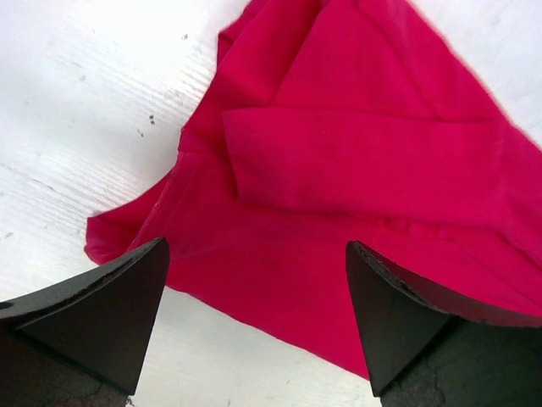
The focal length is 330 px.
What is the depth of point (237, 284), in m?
0.228
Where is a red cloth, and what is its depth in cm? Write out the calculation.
Location: (340, 127)
Opposite edges: (284, 340), (421, 20)
Size in pixels = √((421 − 284)² + (340 − 20)²) = 348 px
Physical size ≈ 23.9 cm
Depth = focal length × physical size ÷ size in pixels = 330 × 23.9 ÷ 348 = 22.7 cm
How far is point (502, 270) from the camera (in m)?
0.270
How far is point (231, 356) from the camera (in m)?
0.244
